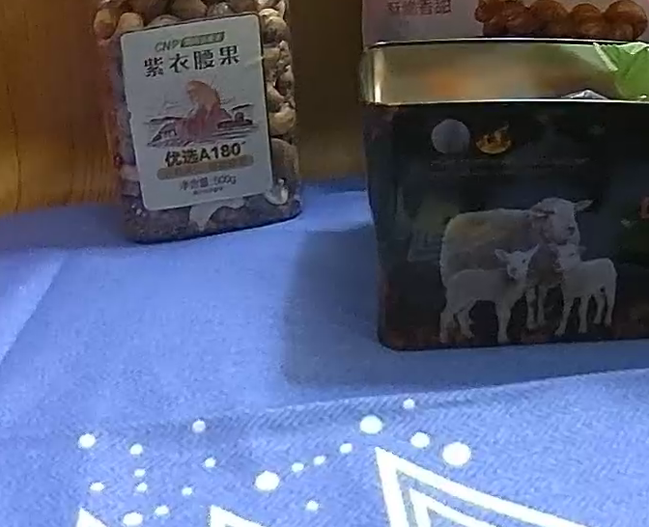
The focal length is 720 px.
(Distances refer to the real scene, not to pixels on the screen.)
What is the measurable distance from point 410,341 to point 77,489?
0.386ft

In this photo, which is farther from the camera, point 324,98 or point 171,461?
point 324,98

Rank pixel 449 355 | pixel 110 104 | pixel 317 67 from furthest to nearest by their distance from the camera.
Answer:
pixel 317 67, pixel 110 104, pixel 449 355

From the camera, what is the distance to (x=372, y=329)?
25.4cm

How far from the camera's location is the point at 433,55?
316 mm

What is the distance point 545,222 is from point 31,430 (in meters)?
0.172

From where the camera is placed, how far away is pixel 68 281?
0.309m

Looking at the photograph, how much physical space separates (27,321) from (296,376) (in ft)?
0.403

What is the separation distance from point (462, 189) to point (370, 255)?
10.3cm

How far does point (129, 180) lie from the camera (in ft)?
1.123

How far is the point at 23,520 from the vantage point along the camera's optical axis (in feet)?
0.569

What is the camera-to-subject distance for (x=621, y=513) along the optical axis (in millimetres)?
162

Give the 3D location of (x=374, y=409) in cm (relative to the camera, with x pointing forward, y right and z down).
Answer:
(20.2, 1.4, 4.1)

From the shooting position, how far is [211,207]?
35.0 cm

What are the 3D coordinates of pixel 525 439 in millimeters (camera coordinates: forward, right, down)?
(187, 55, 47)

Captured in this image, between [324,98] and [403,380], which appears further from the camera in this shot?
[324,98]

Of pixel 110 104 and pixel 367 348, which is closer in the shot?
pixel 367 348

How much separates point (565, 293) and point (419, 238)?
0.052m

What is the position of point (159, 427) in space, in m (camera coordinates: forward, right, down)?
(0.204, -0.049, 0.047)

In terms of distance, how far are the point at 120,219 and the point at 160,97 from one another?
83 mm

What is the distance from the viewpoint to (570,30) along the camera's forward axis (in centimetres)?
33.4

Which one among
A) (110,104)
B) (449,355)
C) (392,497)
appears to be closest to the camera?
(392,497)

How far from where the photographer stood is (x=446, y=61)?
1.038ft
